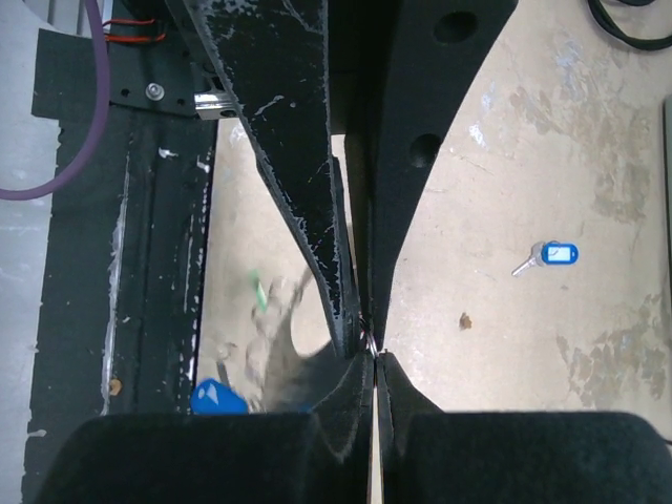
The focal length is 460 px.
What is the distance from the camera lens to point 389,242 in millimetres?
127

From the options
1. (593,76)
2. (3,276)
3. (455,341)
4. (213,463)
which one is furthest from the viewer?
(593,76)

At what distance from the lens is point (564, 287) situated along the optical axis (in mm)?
476

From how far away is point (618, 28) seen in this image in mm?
487

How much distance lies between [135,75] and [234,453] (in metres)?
0.402

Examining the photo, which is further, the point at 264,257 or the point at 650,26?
the point at 650,26

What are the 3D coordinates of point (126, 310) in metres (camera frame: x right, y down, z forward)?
(-0.163, 0.046, 0.373)

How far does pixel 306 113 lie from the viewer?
9.4 centimetres

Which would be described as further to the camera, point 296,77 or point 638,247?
point 638,247

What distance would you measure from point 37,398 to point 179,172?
0.198 m

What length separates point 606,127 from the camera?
1.625 ft

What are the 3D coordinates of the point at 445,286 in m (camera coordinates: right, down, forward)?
(0.109, 0.034, 0.443)

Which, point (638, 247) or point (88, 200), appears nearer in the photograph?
point (88, 200)

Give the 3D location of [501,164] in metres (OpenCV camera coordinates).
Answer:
(0.172, -0.091, 0.461)

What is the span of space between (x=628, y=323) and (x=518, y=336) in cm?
15.4

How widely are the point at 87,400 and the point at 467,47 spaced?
0.383m

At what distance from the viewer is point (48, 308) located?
0.360 metres

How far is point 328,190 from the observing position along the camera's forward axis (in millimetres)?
111

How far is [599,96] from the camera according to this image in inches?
19.44

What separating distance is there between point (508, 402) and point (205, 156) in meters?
0.377

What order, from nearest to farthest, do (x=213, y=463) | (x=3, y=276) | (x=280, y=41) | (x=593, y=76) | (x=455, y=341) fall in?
(x=213, y=463)
(x=280, y=41)
(x=3, y=276)
(x=455, y=341)
(x=593, y=76)

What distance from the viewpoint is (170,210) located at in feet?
1.263

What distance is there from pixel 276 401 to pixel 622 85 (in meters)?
0.515
